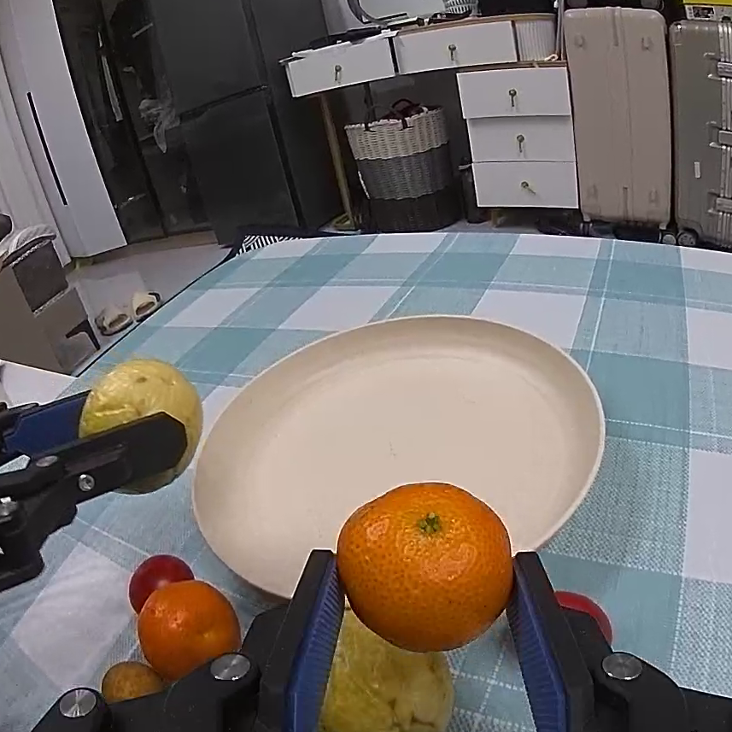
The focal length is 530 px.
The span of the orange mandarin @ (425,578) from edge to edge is 3.8 centimetres.
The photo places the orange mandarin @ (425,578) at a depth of 10.3 centimetres.
